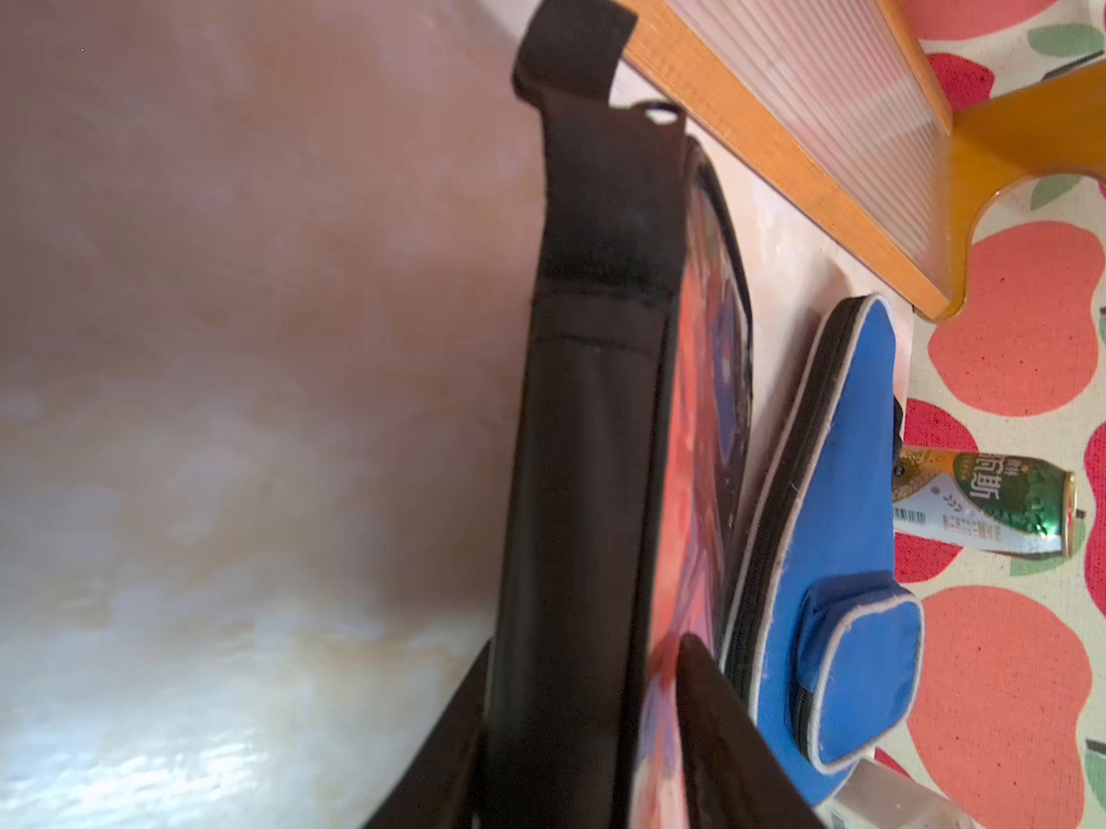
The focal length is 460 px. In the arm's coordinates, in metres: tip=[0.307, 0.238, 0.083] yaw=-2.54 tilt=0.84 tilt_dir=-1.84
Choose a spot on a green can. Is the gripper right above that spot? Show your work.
Green can: at (970, 499)
Spot straight below the gripper: (447, 578)
Error right in the picture ≈ 0.348 m
Error up in the picture ≈ 0.000 m
Picture right, in the arm's axes = (cos(yaw), sin(yaw)) = (cos(-2.54), sin(-2.54)) = (-0.824, -0.566)
Picture up, in the arm's axes = (-sin(yaw), cos(yaw)) = (0.566, -0.824)
Move = error right × picture right + error up × picture up = 0.348 × (-0.824, -0.566) + 0.000 × (0.566, -0.824) = (-0.287, -0.197) m
New position = tip + move = (0.307, 0.238) + (-0.287, -0.197) = (0.020, 0.041) m
Distance to move = √((-0.287)² + (-0.197)²) = 0.348 m
Lined up (within 0.02 m)? 0.348 ≥ 0.02, so no
